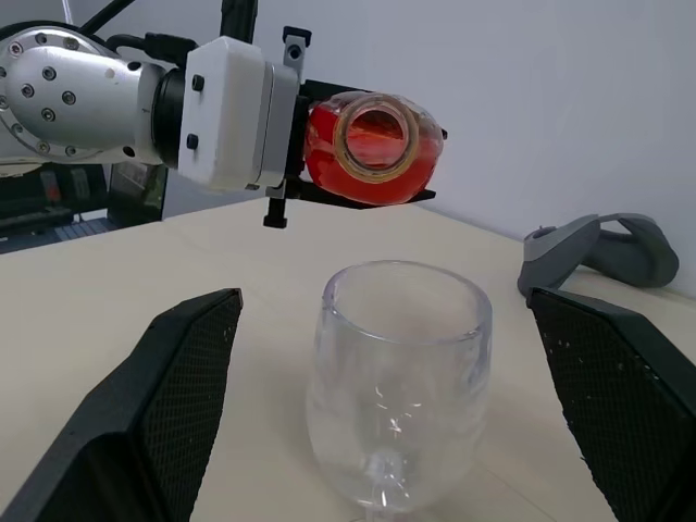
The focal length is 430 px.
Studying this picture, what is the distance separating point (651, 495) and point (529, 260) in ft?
1.57

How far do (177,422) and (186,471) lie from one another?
0.01 metres

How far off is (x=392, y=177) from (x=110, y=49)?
156mm

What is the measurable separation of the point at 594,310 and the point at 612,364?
11 millimetres

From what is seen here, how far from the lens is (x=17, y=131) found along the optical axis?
20.1 cm

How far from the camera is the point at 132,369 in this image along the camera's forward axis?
65mm

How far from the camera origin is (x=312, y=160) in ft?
0.54

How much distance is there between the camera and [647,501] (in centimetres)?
6.5

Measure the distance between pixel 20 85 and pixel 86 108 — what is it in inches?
1.09

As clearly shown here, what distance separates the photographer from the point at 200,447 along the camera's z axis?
75 millimetres

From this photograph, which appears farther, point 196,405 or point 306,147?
point 306,147

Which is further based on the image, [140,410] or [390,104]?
[390,104]

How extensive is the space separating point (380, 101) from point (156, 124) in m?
0.12

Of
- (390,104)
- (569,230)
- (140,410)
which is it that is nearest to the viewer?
(140,410)

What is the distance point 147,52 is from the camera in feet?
0.65

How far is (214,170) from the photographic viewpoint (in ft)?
0.57

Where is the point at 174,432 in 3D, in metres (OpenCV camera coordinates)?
(-0.026, 0.026, 0.065)

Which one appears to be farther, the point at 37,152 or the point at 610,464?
the point at 37,152

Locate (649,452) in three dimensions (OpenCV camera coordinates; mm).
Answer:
(46, 29, 65)

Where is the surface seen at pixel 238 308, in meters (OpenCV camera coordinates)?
(-0.025, 0.011, 0.101)

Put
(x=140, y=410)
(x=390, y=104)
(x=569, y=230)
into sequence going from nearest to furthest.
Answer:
(x=140, y=410) → (x=390, y=104) → (x=569, y=230)

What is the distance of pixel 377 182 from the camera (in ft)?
0.53

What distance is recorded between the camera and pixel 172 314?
0.256ft
